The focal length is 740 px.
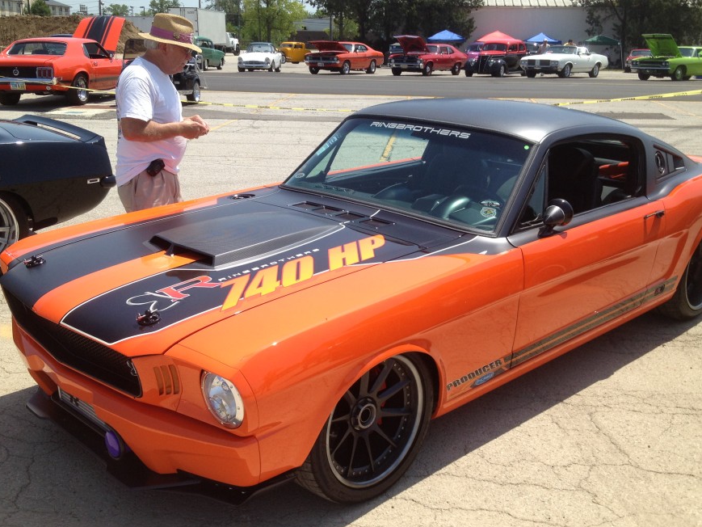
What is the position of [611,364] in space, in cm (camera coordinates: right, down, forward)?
(157, 61, 443)

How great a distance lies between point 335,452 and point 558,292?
1439 mm

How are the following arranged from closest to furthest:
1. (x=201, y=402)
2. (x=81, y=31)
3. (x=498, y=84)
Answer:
(x=201, y=402)
(x=81, y=31)
(x=498, y=84)

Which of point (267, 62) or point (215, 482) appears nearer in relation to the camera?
point (215, 482)

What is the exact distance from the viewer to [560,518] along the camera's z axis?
9.77ft

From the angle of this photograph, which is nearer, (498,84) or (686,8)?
(498,84)

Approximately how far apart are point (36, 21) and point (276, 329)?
6053 cm

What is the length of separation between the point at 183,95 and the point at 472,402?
53.8ft

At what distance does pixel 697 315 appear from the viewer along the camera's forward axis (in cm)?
509

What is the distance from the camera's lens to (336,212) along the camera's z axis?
3.84m

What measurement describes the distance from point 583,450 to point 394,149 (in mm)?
1911

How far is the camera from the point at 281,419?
100 inches

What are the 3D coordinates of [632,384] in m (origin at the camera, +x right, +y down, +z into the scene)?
(1.60, 0.69, 4.17)

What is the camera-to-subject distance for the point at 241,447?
2.48 metres

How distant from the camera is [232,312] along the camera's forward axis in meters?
2.75

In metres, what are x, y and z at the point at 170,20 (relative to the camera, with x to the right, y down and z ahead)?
(-1.09, -1.47, 4.47)

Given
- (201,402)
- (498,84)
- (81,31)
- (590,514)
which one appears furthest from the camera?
(498,84)

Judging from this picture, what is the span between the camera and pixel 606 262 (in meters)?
3.92

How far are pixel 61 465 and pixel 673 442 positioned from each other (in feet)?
9.42

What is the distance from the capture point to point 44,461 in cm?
328

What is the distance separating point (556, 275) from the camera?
3609mm

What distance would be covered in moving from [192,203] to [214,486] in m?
2.09
